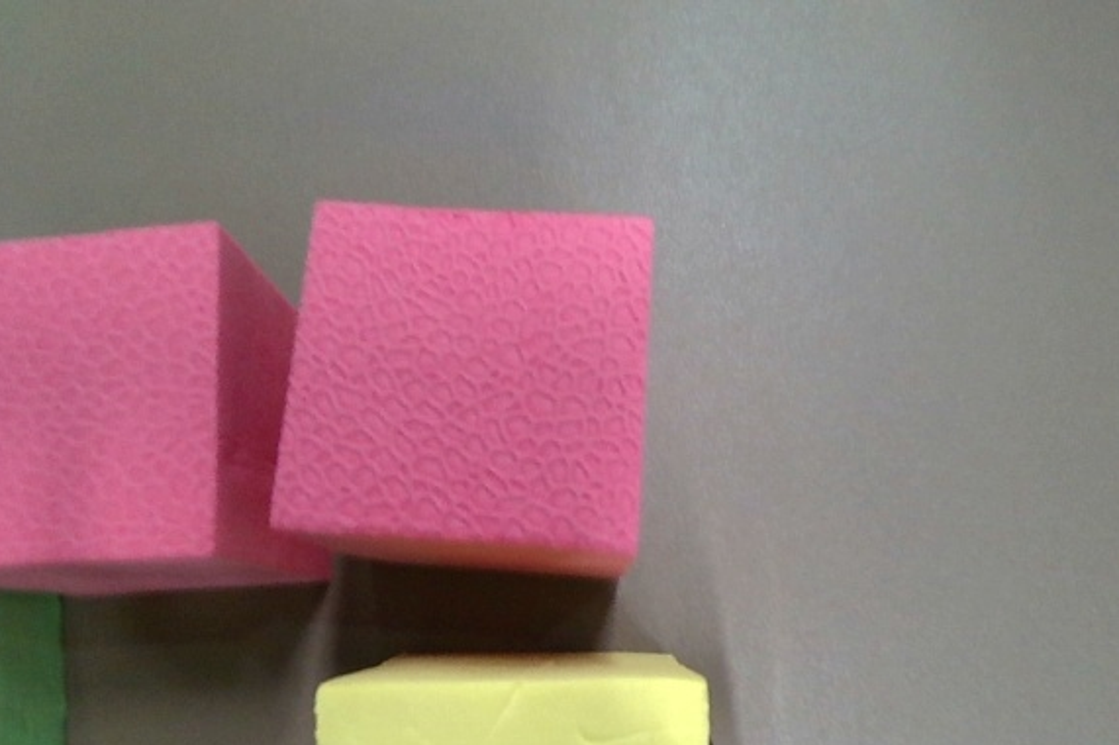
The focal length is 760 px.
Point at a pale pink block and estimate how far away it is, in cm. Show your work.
Position in the image: (465, 410)
Opposite edges: (291, 378), (644, 398)
Size in pixels = √((644 - 291)² + (398 - 378)²) = 354 px
Physical size ≈ 5.9 cm
Distance = focal length · physical size / size in pixels = 760 · 5.9 / 354 = 12.7 cm
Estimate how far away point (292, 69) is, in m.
0.212
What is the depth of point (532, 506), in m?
0.122
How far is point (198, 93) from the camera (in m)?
0.211
